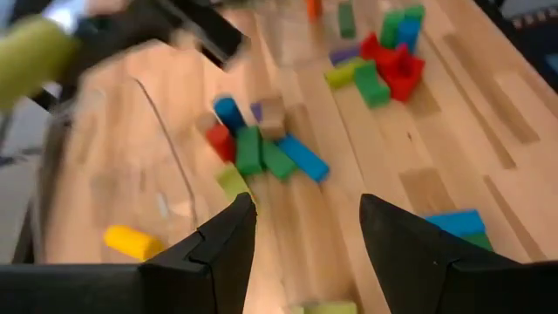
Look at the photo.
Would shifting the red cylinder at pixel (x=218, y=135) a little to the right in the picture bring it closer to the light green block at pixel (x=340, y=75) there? Yes.
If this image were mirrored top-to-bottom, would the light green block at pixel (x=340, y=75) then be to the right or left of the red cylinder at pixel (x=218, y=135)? Right.
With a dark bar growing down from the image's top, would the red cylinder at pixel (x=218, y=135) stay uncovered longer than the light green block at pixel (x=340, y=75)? Yes.
